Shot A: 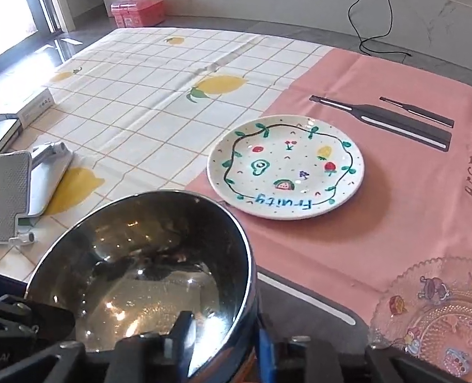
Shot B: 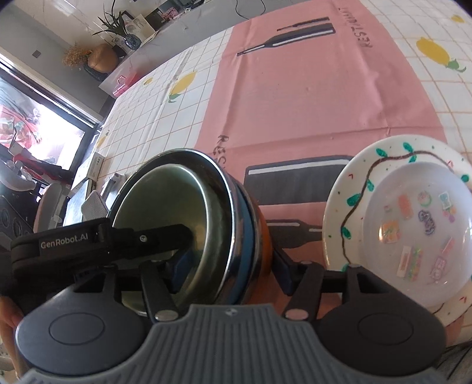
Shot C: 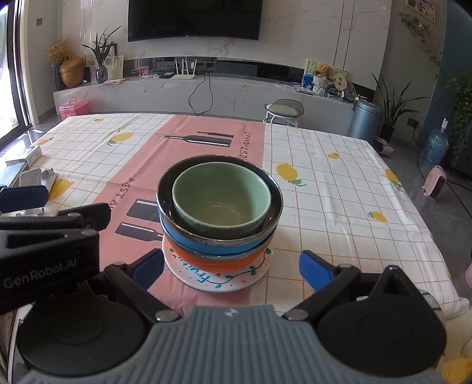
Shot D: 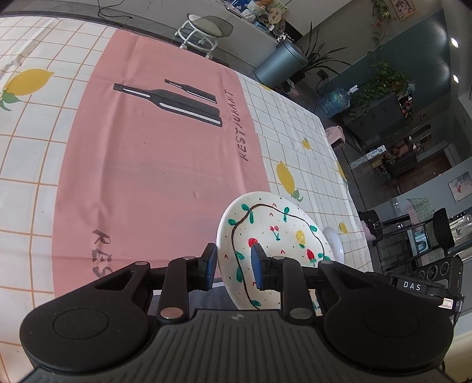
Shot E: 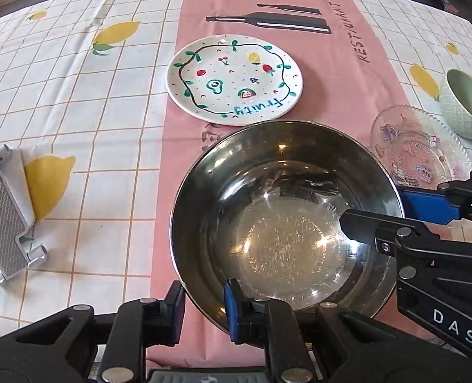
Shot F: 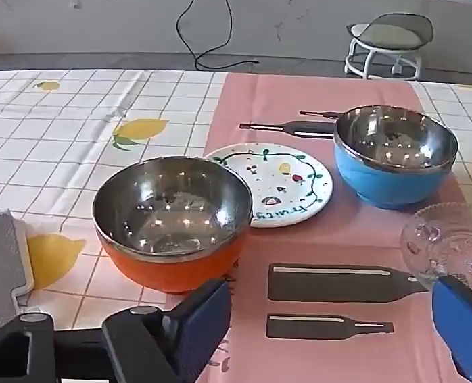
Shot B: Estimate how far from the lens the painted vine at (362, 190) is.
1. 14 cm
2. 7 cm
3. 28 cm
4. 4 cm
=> 1. 14 cm
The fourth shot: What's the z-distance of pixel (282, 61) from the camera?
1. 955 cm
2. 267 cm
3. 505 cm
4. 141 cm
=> 4. 141 cm
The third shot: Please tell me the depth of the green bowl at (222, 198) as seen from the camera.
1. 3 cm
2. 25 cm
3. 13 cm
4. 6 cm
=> 2. 25 cm
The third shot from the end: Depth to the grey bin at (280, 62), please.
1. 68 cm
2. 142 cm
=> 2. 142 cm
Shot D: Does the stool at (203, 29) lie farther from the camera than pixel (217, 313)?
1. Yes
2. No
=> 1. Yes
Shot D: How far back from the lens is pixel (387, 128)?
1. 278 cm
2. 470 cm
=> 1. 278 cm
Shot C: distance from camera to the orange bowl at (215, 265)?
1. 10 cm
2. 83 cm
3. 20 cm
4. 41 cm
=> 3. 20 cm
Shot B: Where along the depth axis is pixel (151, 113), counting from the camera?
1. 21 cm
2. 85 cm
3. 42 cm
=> 3. 42 cm
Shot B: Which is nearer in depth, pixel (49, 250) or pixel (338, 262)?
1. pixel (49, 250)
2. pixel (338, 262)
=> 1. pixel (49, 250)
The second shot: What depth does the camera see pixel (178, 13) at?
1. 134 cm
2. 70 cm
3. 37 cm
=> 1. 134 cm
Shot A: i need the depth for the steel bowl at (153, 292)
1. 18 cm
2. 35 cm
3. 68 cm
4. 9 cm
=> 1. 18 cm
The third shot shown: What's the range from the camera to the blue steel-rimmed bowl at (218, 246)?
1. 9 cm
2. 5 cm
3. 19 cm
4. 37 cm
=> 3. 19 cm
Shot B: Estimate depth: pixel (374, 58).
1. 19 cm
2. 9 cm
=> 1. 19 cm
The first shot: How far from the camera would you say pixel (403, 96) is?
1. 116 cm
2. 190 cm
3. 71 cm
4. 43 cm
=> 4. 43 cm
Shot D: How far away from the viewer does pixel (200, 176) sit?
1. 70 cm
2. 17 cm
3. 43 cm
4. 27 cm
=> 4. 27 cm
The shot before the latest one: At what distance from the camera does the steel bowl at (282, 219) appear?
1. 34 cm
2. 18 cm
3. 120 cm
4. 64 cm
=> 2. 18 cm
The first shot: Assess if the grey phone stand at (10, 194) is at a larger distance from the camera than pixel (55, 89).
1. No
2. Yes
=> 1. No
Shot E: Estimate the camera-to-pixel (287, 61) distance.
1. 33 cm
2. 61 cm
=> 1. 33 cm
